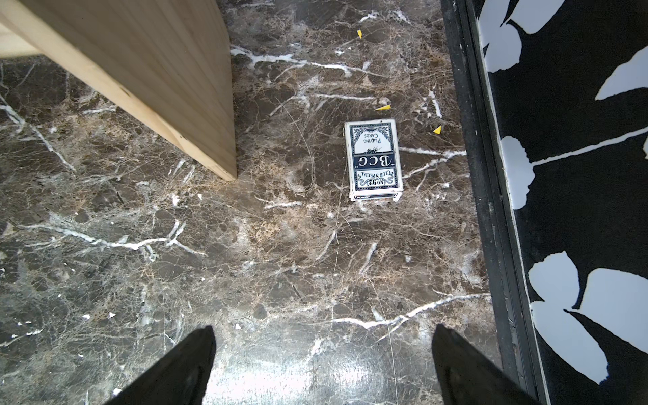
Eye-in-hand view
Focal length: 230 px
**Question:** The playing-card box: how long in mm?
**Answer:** I'd guess 94 mm.

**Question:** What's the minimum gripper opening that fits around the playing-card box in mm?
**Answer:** Around 65 mm across.

